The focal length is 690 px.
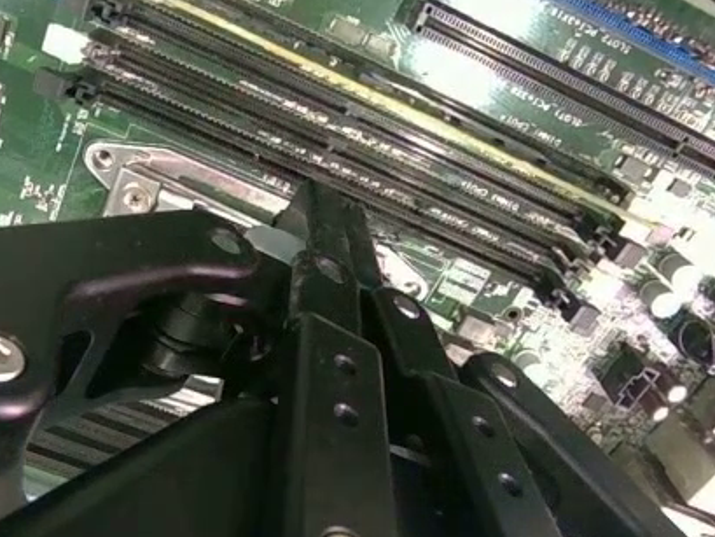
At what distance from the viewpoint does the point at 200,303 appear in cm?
10.4

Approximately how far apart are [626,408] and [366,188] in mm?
116

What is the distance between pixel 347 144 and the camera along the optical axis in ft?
0.600

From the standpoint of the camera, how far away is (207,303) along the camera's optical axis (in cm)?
10.5

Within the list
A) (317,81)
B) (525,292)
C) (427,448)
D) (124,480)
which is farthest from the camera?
(525,292)

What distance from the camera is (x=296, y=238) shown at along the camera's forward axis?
0.454ft

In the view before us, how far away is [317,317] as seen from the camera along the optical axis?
100 mm

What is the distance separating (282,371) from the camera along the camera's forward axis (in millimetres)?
93

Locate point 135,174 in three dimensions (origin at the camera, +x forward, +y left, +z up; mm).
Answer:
(179, 59, 25)

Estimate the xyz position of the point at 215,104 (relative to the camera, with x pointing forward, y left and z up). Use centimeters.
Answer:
(17.4, 3.6, 4.2)

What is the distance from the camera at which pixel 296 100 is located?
177 mm

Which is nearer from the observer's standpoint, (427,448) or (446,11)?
(427,448)

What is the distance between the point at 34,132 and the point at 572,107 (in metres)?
0.140

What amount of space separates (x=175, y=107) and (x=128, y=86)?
0.013m

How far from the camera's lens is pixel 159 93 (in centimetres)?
17.5

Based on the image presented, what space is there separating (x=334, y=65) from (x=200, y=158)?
0.143 ft

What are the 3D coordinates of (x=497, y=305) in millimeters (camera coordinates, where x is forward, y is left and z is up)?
(214, -41, -11)

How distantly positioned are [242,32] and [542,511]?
13.1 centimetres

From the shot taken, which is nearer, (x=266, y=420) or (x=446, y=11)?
(x=266, y=420)

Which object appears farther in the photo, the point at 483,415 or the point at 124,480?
the point at 483,415

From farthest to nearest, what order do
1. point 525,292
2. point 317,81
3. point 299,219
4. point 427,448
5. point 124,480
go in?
1. point 525,292
2. point 317,81
3. point 299,219
4. point 427,448
5. point 124,480

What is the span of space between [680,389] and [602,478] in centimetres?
12.7

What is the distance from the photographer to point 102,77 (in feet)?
0.550
